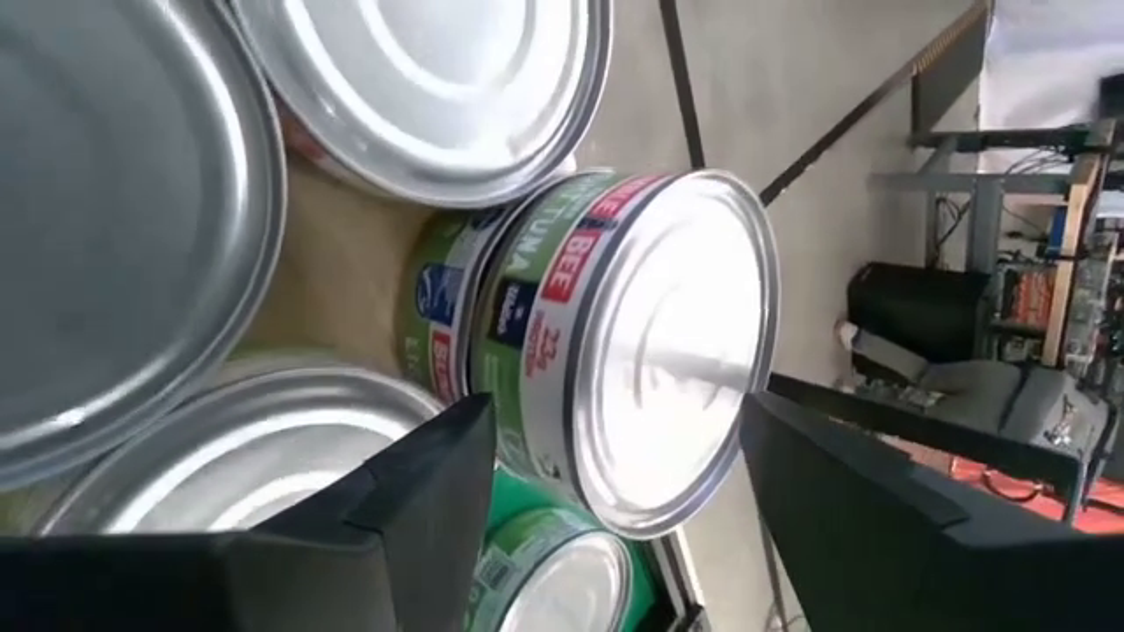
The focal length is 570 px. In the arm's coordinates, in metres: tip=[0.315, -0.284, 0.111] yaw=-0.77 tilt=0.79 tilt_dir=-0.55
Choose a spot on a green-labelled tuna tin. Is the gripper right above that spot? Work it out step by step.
Green-labelled tuna tin: pixel (613, 351)
Where the gripper would land: (608, 407)
Offset right in the image: about 0.001 m
Offset up in the image: about 0.012 m
Image right, in the arm's axes = (cos(yaw), sin(yaw)) = (cos(-0.77), sin(-0.77)) = (0.718, -0.696)
Image up, in the arm's axes = (-sin(yaw), cos(yaw)) = (0.696, 0.718)
Move = offset right * image right + offset up * image up = 0.001 * (0.718, -0.696) + 0.012 * (0.696, 0.718) = (0.009, 0.008) m
New position = tip + move = (0.315, -0.284) + (0.009, 0.008) = (0.324, -0.276) m
Length of the move = sqrt(0.009^2 + 0.008^2) = 0.012 m
Lined up (within 0.02 m)? 0.012 < 0.02, so yes
